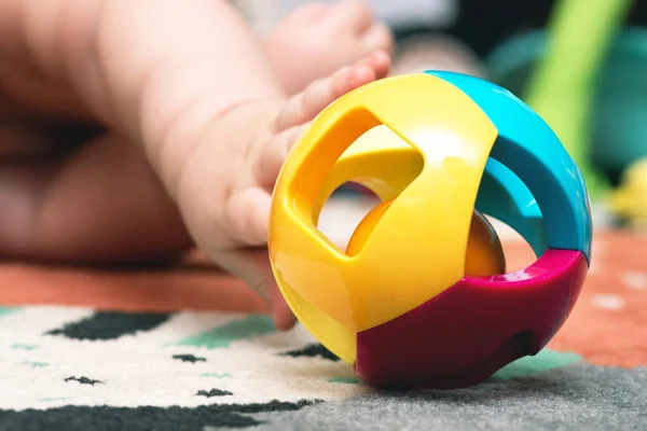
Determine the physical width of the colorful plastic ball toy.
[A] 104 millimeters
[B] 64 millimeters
A
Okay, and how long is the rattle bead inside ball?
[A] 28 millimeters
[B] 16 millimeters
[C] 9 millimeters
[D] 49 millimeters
D
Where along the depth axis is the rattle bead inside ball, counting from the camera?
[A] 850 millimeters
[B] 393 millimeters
B
